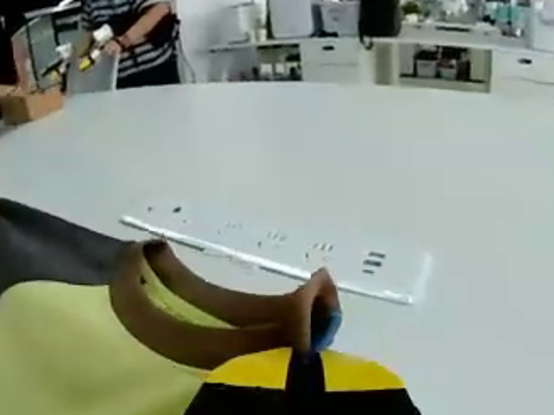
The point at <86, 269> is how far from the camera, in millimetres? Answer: About 182 mm.
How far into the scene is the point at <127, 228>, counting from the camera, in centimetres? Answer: It's 33.7 cm away.
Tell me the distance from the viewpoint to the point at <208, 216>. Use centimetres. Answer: The camera is 33.9 cm from the point at <208, 216>.
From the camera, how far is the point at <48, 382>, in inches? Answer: That's 5.4 in.
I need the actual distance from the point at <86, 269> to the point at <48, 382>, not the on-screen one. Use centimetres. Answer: Somewhere around 6.9 cm.
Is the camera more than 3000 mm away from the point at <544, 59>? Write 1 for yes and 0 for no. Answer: 0
